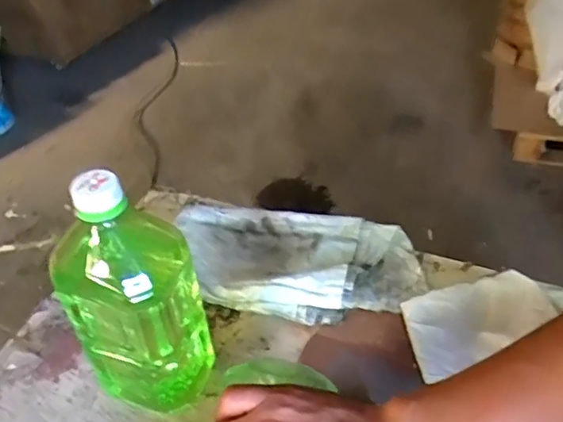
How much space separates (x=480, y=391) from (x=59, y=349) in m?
0.39

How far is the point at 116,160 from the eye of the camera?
2029 millimetres

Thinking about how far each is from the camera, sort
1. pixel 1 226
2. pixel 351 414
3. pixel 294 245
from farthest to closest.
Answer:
pixel 1 226
pixel 294 245
pixel 351 414

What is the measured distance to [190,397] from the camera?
0.47 m

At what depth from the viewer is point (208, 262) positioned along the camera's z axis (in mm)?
564

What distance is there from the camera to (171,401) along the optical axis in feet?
1.50

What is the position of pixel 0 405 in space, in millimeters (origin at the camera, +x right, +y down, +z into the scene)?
(-242, 168, 475)

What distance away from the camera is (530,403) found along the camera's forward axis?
0.27 metres

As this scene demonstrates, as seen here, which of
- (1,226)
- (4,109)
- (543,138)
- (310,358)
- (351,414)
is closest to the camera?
(351,414)

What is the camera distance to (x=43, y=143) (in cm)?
217.8

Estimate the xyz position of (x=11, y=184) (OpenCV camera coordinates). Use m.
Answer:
(-1.050, -0.103, 2.144)

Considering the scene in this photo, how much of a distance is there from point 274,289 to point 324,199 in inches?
57.62

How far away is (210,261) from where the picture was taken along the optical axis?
565mm

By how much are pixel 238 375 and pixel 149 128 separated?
7.012 ft

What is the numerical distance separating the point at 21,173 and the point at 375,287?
195.6 centimetres

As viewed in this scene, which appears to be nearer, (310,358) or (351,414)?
(351,414)

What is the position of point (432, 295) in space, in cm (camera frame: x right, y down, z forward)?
(14.3, 8.0, 52.4)

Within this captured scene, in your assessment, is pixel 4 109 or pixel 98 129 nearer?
pixel 98 129

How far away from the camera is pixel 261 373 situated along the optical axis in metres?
0.33

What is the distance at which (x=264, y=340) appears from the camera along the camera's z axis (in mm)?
515

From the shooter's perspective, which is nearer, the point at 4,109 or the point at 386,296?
the point at 386,296

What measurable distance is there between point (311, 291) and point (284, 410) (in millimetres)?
250

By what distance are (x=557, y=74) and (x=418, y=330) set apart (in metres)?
2.36
